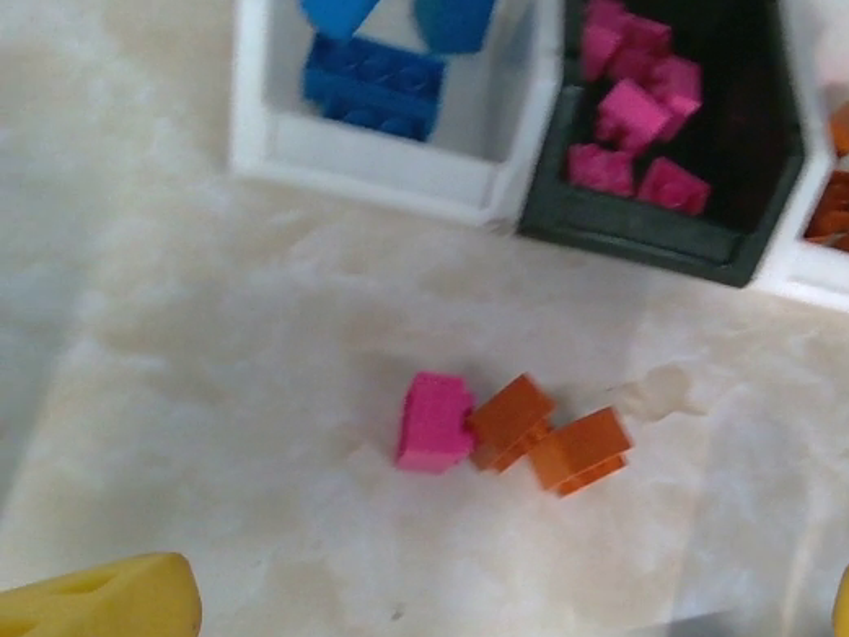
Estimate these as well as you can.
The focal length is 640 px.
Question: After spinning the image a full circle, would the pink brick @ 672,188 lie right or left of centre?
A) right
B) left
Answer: A)

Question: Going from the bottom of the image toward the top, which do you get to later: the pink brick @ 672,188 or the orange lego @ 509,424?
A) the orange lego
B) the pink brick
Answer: B)

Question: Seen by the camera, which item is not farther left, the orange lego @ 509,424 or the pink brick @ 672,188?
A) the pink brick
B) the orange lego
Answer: A)

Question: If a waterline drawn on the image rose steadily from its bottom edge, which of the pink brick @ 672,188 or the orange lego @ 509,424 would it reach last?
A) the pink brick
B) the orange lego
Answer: A)

